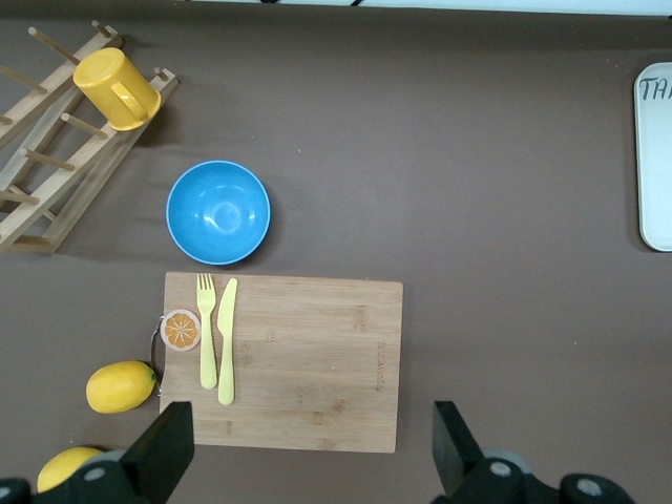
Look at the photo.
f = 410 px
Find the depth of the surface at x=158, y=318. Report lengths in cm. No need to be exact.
57
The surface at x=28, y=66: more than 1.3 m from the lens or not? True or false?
False.
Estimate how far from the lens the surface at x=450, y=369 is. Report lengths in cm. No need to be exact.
57
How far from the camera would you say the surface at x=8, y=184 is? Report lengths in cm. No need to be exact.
55
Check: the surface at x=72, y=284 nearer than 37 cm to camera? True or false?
False.
